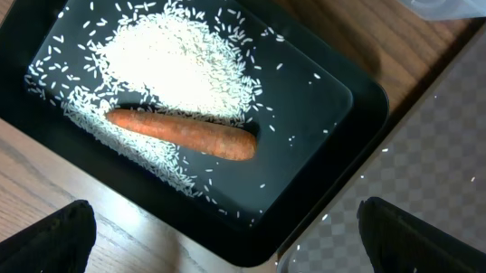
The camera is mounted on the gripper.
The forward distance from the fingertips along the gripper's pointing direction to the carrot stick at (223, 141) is 5 inches.
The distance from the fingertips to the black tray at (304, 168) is 7 inches.
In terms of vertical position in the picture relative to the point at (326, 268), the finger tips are further up.
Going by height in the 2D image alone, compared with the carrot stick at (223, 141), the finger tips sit lower.
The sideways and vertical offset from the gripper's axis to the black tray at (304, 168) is 3 inches right and 4 inches down.
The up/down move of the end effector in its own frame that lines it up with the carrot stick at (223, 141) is 2 inches down.
